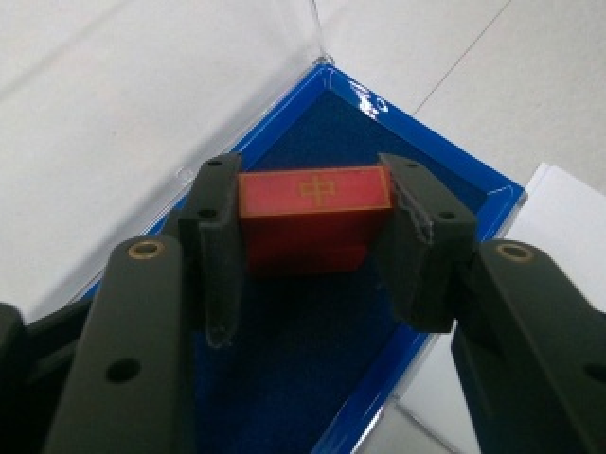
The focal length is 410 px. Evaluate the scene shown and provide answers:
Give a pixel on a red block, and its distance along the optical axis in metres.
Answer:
(311,222), 0.095 metres

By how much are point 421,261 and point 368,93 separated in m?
0.08

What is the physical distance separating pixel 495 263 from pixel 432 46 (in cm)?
13.6

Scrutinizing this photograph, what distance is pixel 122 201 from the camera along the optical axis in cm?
14.3

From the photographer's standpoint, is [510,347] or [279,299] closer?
[510,347]

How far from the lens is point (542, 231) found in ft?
0.49

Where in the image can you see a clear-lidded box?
[334,366]

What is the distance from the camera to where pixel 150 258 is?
0.236 feet

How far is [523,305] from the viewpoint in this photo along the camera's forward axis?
6.5cm

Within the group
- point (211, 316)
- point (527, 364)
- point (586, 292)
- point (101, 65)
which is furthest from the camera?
point (101, 65)

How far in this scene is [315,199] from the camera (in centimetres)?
9.4

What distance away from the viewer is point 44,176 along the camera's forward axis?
14.4cm

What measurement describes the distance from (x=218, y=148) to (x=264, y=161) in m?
0.03

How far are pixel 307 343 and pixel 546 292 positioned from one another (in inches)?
2.54

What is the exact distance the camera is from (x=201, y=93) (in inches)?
6.40

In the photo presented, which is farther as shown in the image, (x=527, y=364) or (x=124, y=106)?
(x=124, y=106)

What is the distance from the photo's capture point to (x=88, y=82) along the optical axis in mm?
161

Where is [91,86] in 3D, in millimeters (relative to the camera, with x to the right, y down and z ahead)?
(-85, -57, 160)

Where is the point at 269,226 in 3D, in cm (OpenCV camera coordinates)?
(-0.8, 0.0, 9.4)
